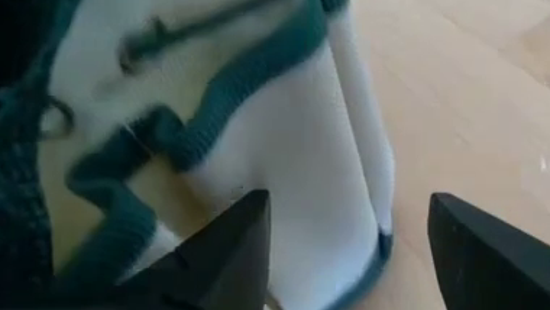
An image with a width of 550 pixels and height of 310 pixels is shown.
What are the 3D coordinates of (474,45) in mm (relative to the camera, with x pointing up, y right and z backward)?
(53, 96, -218)

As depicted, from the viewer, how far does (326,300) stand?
14.6 centimetres

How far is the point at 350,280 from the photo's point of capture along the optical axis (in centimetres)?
14.8

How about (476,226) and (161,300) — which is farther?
(476,226)

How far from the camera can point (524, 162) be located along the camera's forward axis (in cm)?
17.3

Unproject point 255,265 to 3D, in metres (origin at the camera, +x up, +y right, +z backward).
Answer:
(-0.020, -0.003, -0.088)

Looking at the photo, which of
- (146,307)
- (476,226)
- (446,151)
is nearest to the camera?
(146,307)

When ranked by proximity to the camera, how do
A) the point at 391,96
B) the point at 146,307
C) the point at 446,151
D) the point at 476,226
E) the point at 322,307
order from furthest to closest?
1. the point at 391,96
2. the point at 446,151
3. the point at 322,307
4. the point at 476,226
5. the point at 146,307

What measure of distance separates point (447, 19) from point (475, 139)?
81mm

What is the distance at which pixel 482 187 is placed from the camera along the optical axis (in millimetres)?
171

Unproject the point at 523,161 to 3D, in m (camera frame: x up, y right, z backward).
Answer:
(-0.003, 0.095, -0.173)

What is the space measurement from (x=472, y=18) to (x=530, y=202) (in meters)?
0.11

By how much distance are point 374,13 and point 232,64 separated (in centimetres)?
17.4

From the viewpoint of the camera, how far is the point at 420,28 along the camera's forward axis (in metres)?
0.23

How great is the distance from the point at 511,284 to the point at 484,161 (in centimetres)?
11.9

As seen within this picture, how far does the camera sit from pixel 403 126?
198 mm

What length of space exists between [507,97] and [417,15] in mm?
73

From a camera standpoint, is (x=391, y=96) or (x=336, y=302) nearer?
(x=336, y=302)

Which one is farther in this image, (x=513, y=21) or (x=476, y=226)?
(x=513, y=21)

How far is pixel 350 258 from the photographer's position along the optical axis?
14.6 cm

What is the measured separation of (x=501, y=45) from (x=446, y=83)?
0.04 meters

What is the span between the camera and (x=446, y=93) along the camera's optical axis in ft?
0.67

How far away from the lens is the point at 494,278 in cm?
7.5
